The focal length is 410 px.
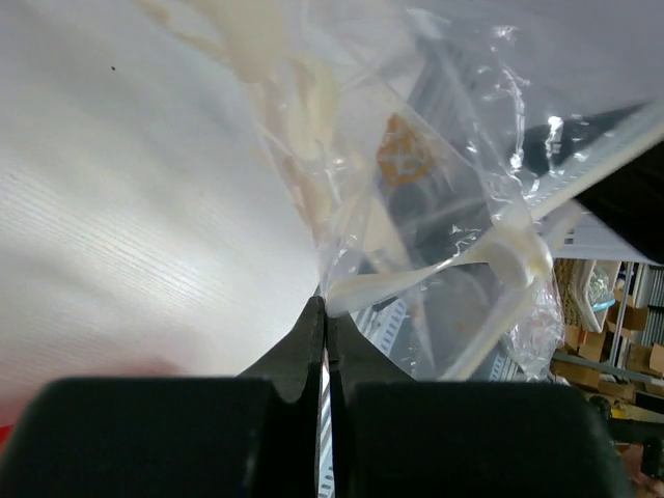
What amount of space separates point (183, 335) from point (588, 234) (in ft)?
1.341

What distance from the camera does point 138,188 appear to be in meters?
0.328

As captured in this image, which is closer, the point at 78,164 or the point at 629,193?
the point at 629,193

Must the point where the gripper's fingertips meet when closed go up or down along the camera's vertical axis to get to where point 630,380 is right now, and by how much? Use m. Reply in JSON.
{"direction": "down", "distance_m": 0.913}

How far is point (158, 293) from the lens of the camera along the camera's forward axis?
345 mm

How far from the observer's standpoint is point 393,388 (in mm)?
35

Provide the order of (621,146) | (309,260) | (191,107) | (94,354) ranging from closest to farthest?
(621,146) → (94,354) → (191,107) → (309,260)

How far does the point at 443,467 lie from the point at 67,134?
347mm

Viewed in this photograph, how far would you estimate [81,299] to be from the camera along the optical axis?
12.05 inches

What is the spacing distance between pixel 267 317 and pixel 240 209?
117 mm

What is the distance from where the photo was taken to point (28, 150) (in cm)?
27.7

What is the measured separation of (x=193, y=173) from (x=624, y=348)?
3543 mm

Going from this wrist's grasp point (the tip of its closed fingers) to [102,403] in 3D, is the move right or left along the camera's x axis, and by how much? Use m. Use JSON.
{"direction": "left", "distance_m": 0.017}

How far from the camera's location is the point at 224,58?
0.369 meters

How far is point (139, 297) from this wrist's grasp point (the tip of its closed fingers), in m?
0.245

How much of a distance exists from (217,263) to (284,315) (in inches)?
3.97

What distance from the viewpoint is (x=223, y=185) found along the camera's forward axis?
379 millimetres

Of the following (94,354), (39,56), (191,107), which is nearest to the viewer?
(39,56)

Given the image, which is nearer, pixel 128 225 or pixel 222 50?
pixel 128 225

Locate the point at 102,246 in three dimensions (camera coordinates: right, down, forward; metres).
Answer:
(-0.181, -0.005, 0.313)

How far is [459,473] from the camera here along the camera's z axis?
30 millimetres

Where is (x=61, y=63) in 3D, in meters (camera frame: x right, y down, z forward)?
(-0.195, -0.135, 0.286)

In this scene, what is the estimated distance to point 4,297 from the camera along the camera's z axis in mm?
275

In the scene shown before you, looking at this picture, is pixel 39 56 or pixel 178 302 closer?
pixel 39 56

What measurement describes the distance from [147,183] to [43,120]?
80 mm

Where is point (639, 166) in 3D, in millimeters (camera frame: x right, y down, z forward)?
(128, -36, 167)

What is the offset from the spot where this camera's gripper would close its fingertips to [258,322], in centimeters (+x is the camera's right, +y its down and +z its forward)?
(-7.5, 5.2, 26.8)
